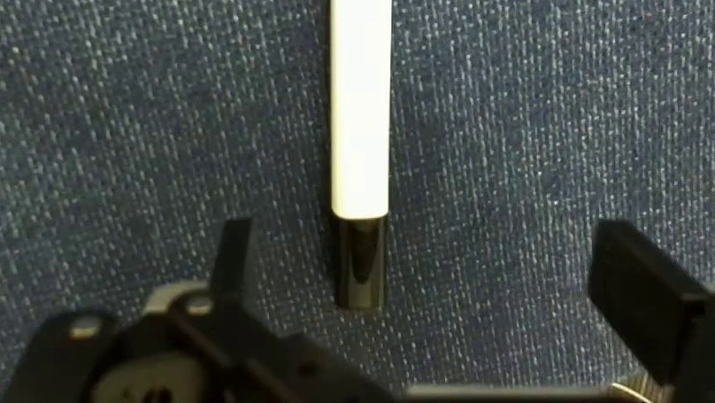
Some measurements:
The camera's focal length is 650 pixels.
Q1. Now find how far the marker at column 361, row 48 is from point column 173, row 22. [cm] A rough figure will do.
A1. 6 centimeters.

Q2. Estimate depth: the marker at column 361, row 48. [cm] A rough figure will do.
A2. 19 centimeters.

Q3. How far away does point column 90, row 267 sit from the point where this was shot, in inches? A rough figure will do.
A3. 8 inches.

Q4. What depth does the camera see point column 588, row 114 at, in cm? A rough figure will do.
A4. 23 centimeters.

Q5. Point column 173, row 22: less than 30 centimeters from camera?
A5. Yes.

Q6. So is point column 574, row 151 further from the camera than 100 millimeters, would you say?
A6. Yes.

